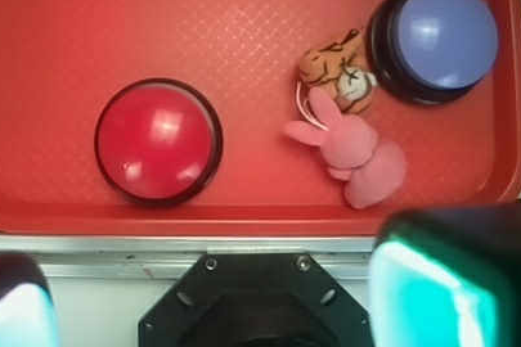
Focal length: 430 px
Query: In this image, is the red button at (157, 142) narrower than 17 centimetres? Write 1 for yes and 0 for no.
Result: 1
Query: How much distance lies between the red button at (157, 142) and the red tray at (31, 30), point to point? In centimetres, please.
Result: Approximately 13.0 centimetres.
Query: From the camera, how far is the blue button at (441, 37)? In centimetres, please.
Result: Approximately 26.8 centimetres.
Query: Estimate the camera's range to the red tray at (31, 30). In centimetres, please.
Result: Approximately 29.9 centimetres.
